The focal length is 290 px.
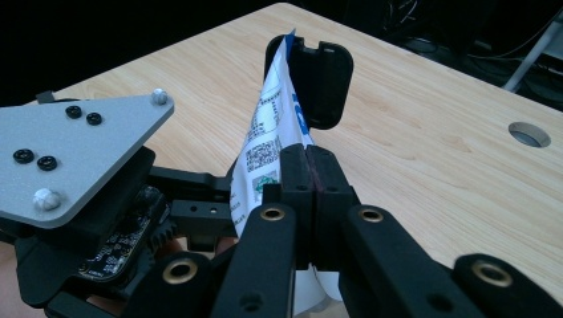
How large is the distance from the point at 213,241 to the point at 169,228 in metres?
0.035

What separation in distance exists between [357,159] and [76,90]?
437 mm

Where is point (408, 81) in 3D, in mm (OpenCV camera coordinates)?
(205, -125, 463)

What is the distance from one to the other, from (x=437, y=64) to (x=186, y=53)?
1.451 feet

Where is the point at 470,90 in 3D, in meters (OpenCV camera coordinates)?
(0.297, -0.107, 0.448)

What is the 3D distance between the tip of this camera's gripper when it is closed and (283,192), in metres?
0.034

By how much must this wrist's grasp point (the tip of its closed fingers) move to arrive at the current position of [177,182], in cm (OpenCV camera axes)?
(-7.9, 0.9, 8.4)

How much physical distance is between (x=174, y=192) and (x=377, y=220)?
16.3 cm

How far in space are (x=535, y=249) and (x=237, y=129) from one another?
352mm

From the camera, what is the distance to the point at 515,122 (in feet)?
1.319

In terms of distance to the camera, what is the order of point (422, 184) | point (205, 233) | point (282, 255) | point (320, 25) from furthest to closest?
point (320, 25)
point (422, 184)
point (205, 233)
point (282, 255)

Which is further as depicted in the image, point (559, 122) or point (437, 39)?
point (437, 39)

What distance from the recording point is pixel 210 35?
1.848 feet

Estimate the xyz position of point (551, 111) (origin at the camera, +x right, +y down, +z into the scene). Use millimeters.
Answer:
(393, -68, 416)

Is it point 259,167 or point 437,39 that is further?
point 437,39

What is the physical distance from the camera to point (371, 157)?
0.358 m

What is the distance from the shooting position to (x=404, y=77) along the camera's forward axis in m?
0.471

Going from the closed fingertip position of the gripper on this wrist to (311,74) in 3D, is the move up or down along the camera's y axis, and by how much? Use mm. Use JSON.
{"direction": "up", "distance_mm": 74}

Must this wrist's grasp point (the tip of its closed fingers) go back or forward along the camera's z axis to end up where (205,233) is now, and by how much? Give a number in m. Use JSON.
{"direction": "forward", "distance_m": 0.085}

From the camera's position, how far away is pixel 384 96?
0.439 meters

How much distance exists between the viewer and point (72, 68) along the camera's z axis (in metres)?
0.775

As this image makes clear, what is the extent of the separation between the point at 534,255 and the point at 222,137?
0.359 metres

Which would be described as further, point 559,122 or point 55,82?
point 55,82

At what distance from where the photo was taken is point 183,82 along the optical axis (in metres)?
0.459

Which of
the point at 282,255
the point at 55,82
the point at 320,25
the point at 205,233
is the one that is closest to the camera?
the point at 282,255

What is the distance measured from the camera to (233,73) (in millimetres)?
476

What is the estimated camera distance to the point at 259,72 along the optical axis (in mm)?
479
